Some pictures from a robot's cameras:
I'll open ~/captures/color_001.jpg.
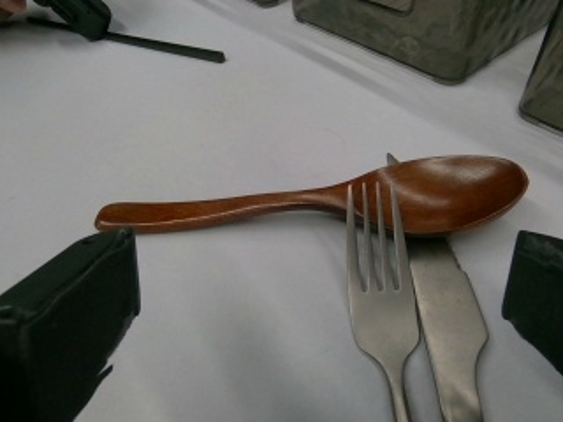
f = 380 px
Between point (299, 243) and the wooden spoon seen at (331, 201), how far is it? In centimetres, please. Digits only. 2.2
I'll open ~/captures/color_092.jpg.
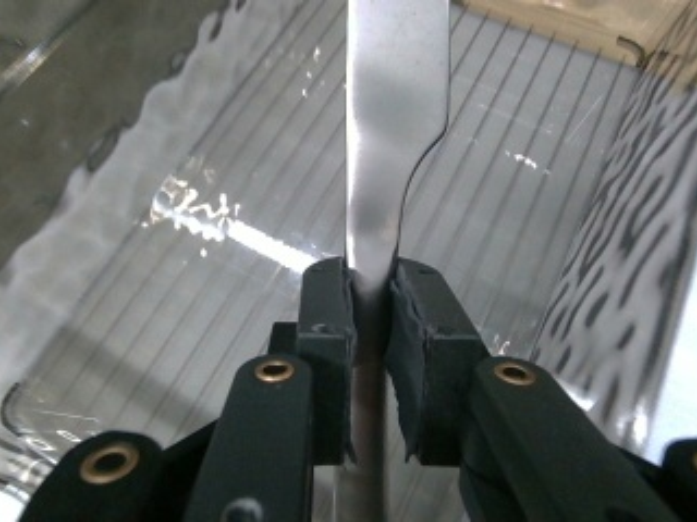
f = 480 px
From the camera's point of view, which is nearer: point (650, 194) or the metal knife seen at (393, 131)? metal knife seen at (393, 131)
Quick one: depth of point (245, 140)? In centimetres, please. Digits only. 19.1
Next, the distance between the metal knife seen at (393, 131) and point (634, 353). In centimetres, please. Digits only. 6.4
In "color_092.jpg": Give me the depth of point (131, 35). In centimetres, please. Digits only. 13.8
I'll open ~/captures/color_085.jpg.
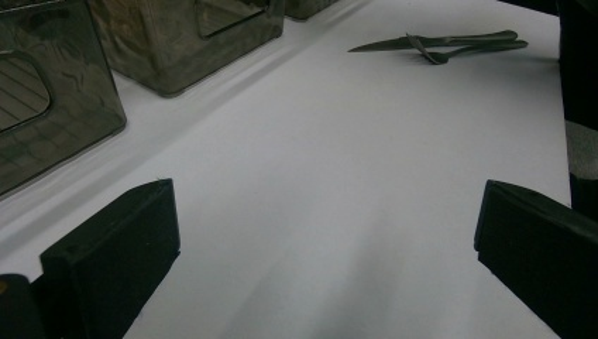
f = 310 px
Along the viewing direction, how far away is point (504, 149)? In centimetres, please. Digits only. 22.6
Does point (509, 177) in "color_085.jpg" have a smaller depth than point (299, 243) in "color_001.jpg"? no
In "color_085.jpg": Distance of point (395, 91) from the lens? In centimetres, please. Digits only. 26.1
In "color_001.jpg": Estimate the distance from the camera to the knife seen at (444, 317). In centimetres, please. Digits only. 13.3
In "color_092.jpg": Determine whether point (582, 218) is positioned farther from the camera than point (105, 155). yes
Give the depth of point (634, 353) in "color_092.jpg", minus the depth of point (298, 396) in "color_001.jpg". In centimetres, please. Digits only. -2.9
